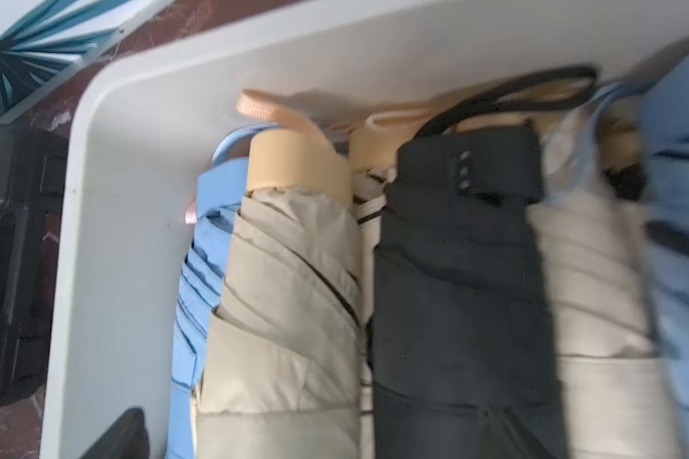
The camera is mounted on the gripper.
Check whether the end effector's approach axis comes within 30 millimetres of the black umbrella at (454, 304). (yes/no) Answer: No.
Tell me how far into the scene the black umbrella at (454, 304) sits, measured from the camera. (in millimeters) Roughly is fine. Spell it out. Answer: One hundred forty-one millimetres.
